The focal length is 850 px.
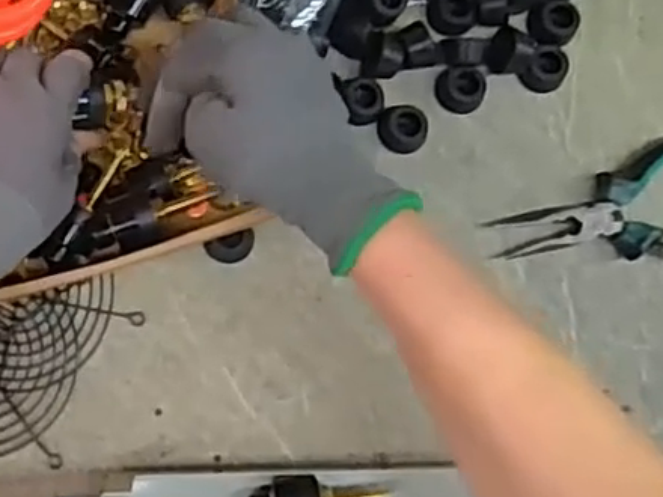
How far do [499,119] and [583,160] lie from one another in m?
0.056

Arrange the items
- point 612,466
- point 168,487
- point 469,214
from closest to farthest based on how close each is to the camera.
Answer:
1. point 612,466
2. point 168,487
3. point 469,214

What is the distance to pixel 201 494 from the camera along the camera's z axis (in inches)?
19.36

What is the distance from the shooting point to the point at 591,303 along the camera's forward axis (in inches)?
21.93

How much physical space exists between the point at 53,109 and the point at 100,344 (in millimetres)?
181

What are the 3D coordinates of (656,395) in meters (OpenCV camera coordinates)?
(0.181, 0.079, 0.561)

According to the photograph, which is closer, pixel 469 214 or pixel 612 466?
pixel 612 466

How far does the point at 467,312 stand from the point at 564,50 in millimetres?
284

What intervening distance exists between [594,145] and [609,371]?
0.136 m

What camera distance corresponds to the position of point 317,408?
52.9cm

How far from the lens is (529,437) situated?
350 millimetres

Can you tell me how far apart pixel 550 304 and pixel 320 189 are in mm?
231

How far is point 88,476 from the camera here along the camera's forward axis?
500mm

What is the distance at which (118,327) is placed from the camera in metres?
0.508

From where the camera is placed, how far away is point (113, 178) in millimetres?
490

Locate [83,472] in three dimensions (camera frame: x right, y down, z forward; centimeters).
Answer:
(-14.5, 12.8, 49.9)

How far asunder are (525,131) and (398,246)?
0.229 m

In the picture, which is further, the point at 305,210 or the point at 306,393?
the point at 306,393

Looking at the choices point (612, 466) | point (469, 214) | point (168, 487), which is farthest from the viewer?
point (469, 214)

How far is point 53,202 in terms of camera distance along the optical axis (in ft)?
1.258

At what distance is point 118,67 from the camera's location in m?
0.503

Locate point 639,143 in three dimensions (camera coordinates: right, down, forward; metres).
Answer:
(0.187, -0.069, 0.573)

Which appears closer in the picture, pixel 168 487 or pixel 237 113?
pixel 237 113
